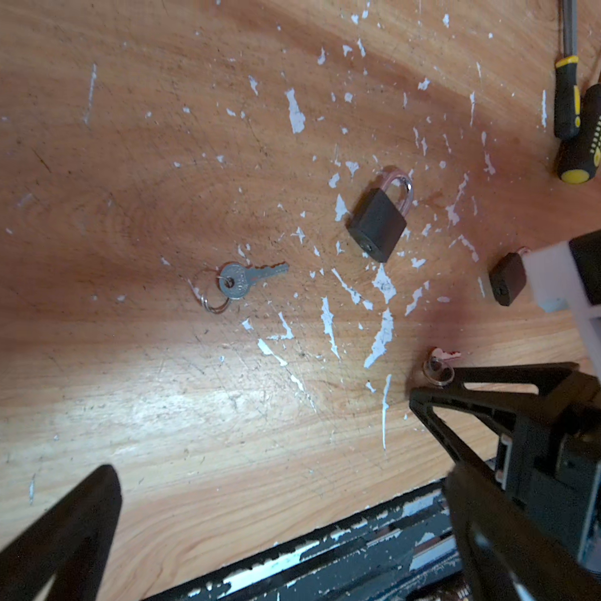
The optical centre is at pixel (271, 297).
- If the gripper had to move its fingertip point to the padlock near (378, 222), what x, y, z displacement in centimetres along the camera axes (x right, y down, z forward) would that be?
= (5.7, -8.7, 10.2)
